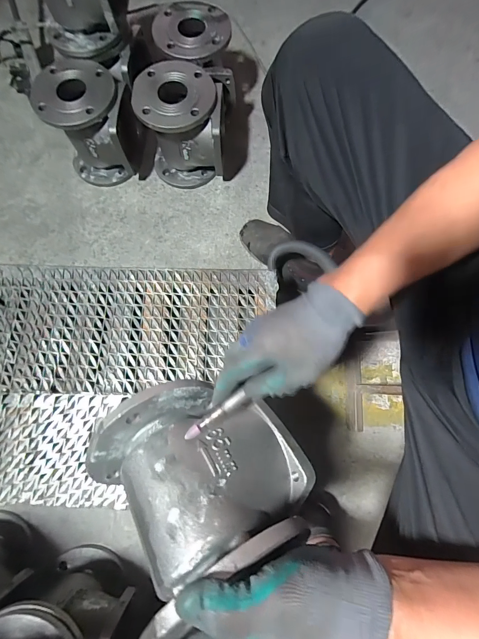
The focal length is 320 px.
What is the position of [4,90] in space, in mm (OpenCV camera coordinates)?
(-641, -626, 865)

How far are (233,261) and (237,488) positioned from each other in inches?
21.74

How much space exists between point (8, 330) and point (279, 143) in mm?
536

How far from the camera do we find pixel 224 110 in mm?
782

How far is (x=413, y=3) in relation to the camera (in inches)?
35.30

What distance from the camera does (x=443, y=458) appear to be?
339mm

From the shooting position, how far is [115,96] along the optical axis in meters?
0.650

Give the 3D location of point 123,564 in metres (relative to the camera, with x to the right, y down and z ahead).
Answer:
(-0.219, 0.464, 0.599)

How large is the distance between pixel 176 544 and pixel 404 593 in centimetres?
17.9

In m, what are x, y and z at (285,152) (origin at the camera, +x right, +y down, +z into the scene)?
(0.059, -0.215, 0.407)

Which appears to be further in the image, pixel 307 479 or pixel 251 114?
pixel 251 114

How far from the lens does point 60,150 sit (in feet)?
2.781

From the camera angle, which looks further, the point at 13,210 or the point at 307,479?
the point at 13,210

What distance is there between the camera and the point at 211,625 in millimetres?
200

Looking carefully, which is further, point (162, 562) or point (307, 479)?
point (307, 479)

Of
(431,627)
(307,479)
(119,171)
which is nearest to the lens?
(431,627)

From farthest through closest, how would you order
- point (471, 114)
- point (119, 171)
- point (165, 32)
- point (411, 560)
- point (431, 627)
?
point (471, 114) > point (119, 171) > point (165, 32) > point (411, 560) > point (431, 627)

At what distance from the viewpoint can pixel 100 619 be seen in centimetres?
48.7

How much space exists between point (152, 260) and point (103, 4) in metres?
0.471

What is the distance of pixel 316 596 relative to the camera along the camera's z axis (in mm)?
212

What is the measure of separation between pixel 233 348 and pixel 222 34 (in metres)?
0.717

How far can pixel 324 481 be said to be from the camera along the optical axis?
65.6cm

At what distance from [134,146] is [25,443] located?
0.689 meters
